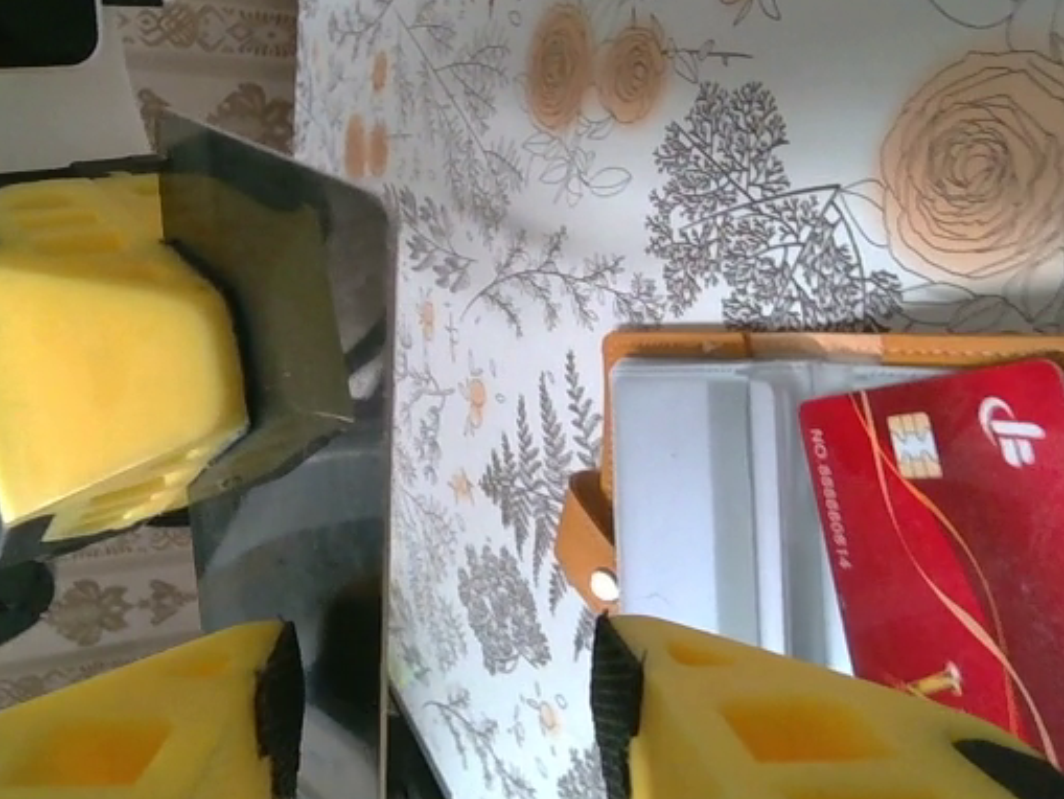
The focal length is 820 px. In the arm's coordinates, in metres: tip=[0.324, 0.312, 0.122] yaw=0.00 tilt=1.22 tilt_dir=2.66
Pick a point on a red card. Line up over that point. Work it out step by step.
Red card: at (956, 492)
Going straight down, the gripper lands at: (988, 561)
Gap right in the image ≈ -0.004 m
Gap up in the image ≈ 0.010 m
Image right, in the arm's axes = (cos(yaw), sin(yaw)) = (cos(0.00), sin(0.00)) = (1.000, 0.000)
Image up, in the arm's axes = (-sin(yaw), cos(yaw)) = (0.000, 1.000)
Move = gap right × image right + gap up × image up = -0.004 × (1.000, 0.000) + 0.010 × (0.000, 1.000) = (-0.004, 0.010) m
Target = tip + move = (0.324, 0.312) + (-0.004, 0.010) = (0.320, 0.322) m
Distance to move = √((-0.004)² + 0.010²) = 0.011 m
Already lined up (within 0.02 m)? 0.011 < 0.02, so yes
